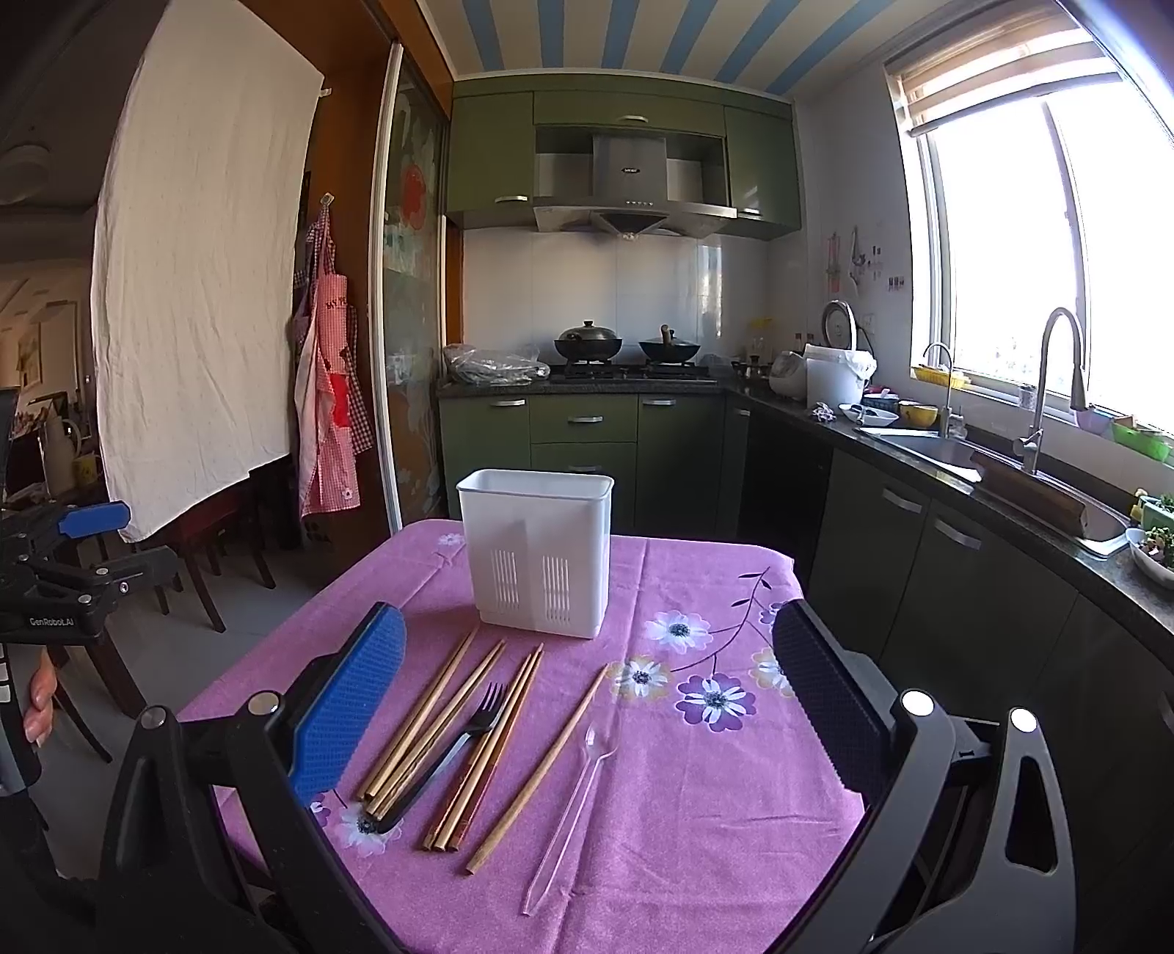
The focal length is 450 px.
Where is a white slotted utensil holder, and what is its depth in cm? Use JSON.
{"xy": [540, 551], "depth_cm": 41.8}
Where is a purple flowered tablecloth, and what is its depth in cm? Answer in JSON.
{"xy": [676, 845], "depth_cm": 22.4}
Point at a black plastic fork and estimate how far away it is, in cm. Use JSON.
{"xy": [452, 745], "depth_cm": 30.4}
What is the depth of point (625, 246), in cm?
220.6
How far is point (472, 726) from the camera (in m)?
0.326
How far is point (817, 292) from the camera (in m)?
1.850
